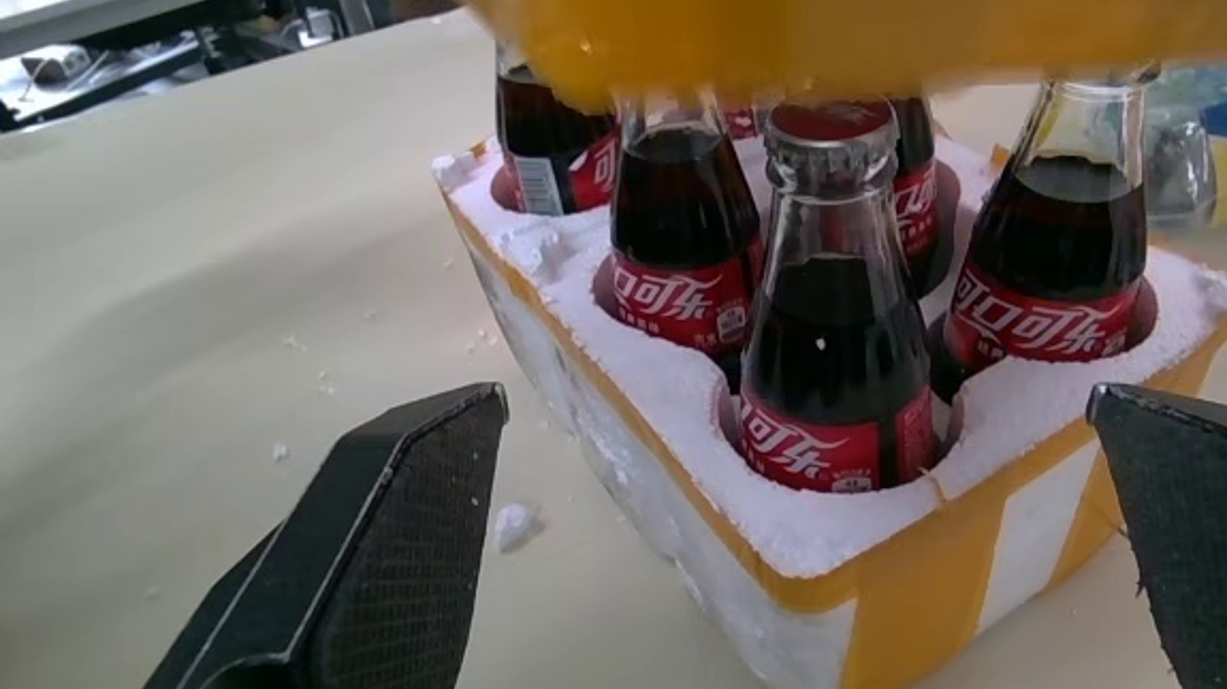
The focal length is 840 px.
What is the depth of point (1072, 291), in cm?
21.8
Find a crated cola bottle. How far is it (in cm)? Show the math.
Position in the image: (837, 419)
Endpoints: (759, 299), (911, 295)
Size in the image = sqrt((911 - 759)^2 + (299 - 295)^2) = 152 px
Actual size ≈ 3.4 cm
Distance from the camera = focal length * actual size / size in the image = 840 * 3.4 / 152 = 18.8 cm
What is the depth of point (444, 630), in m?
0.080
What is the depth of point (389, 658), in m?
0.067
